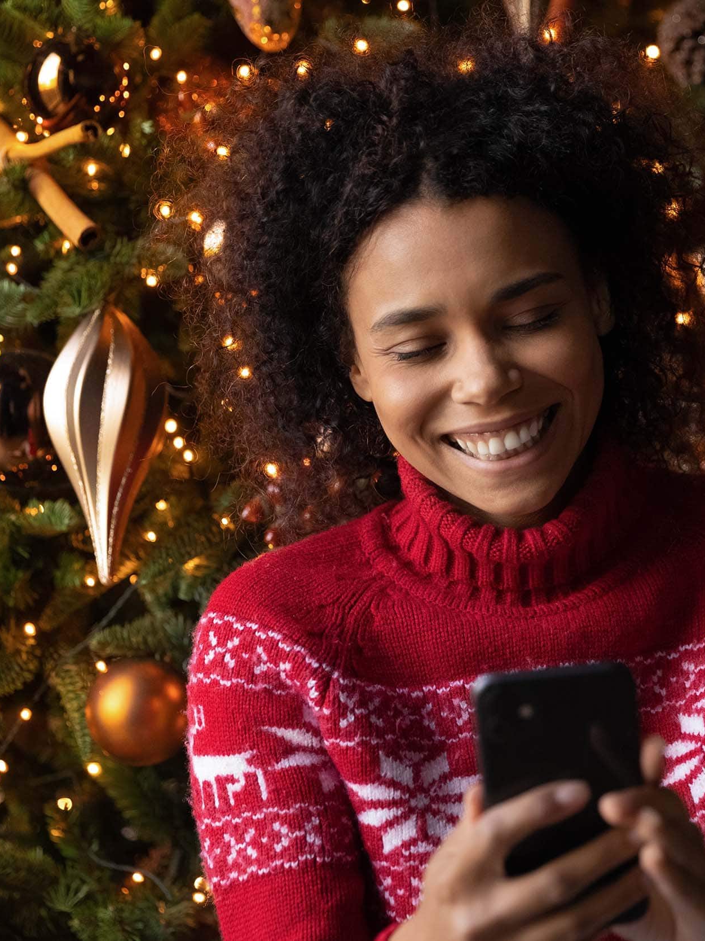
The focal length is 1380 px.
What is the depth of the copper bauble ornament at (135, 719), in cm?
123.2
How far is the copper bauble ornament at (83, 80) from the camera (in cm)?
122.1
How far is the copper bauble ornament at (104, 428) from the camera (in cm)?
119.2
